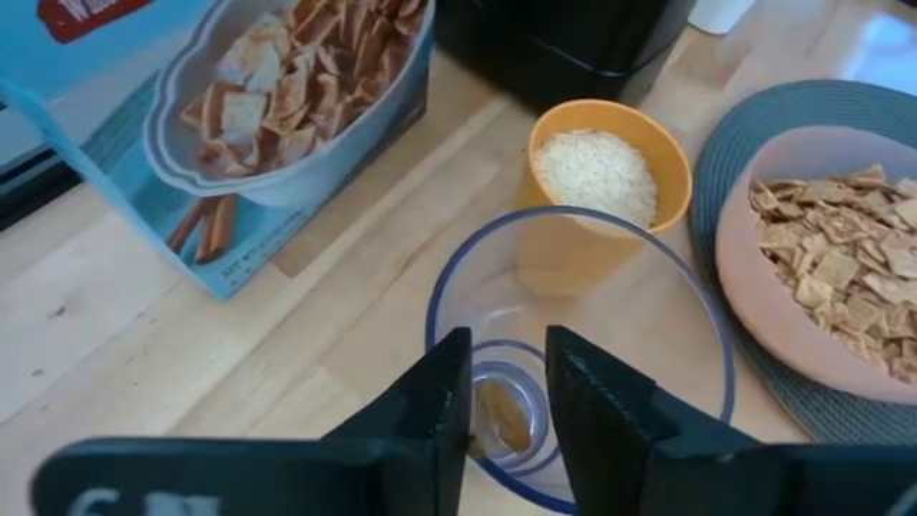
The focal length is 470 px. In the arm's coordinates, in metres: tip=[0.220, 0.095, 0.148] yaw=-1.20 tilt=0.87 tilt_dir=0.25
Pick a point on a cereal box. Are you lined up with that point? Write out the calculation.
Cereal box: pixel (218, 106)
Spot straight below the gripper: (442, 441)
Offset right in the image ≈ -0.098 m
Offset up in the image ≈ 0.099 m
Image right, in the arm's axes = (cos(yaw), sin(yaw)) = (cos(-1.20), sin(-1.20)) = (0.362, -0.932)
Image up, in the arm's axes = (-sin(yaw), cos(yaw)) = (0.932, 0.362)
Move = offset right × image right + offset up × image up = -0.098 × (0.362, -0.932) + 0.099 × (0.932, 0.362) = (0.057, 0.127) m
New position = tip + move = (0.220, 0.095) + (0.057, 0.127) = (0.277, 0.222) m
Length of the move = √(0.057² + 0.127²) = 0.139 m
Lined up (within 0.02 m)? 0.139 ≥ 0.02, so no
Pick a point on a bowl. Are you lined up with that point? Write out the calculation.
Bowl: pixel (820, 151)
Spot straight below the gripper: (442, 441)
Offset right in the image ≈ 0.236 m
Offset up in the image ≈ 0.169 m
Image right, in the arm's axes = (cos(yaw), sin(yaw)) = (cos(-1.20), sin(-1.20)) = (0.362, -0.932)
Image up, in the arm's axes = (-sin(yaw), cos(yaw)) = (0.932, 0.362)
Move = offset right × image right + offset up × image up = 0.236 × (0.362, -0.932) + 0.169 × (0.932, 0.362) = (0.243, -0.159) m
New position = tip + move = (0.220, 0.095) + (0.243, -0.159) = (0.463, -0.064) m
Length of the move = √(0.243² + (-0.159)²) = 0.290 m
Lined up (within 0.02 m)? 0.290 ≥ 0.02, so no
